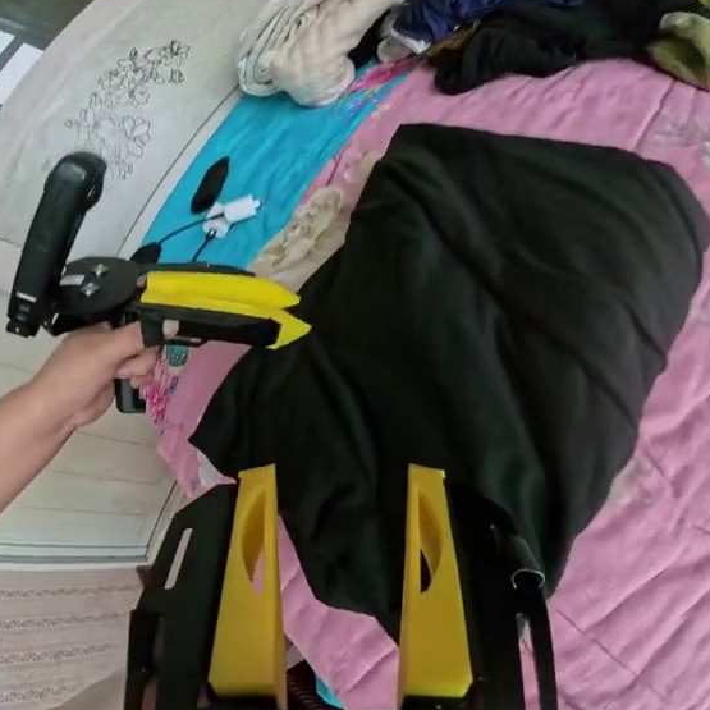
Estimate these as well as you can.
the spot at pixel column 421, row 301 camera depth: 32.2 centimeters
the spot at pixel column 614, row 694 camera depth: 14.1 centimeters
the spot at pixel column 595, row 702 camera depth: 14.4 centimeters
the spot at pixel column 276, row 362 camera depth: 37.8 centimeters
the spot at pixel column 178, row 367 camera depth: 60.6 centimeters
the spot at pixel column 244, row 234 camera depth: 64.2 centimeters
